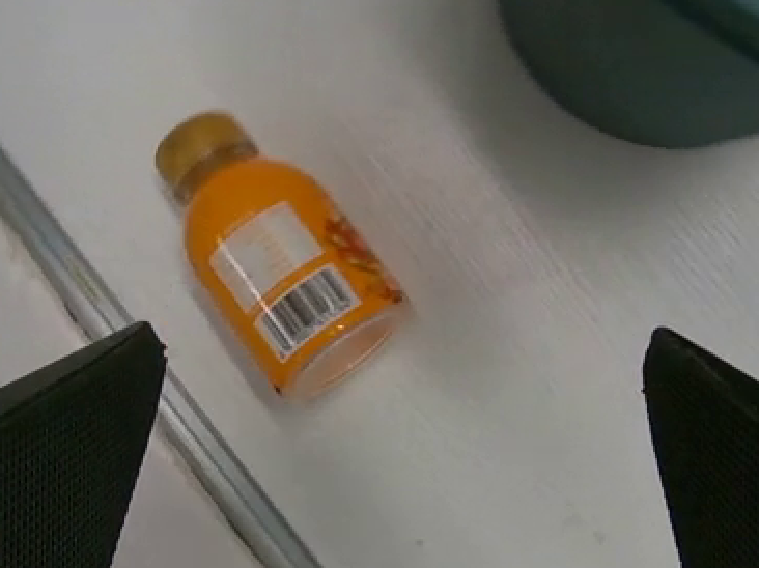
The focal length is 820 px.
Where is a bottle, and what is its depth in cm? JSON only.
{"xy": [293, 278], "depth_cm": 29.7}
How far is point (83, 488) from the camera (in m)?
0.118
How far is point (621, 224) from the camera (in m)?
0.366
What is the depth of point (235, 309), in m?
0.305
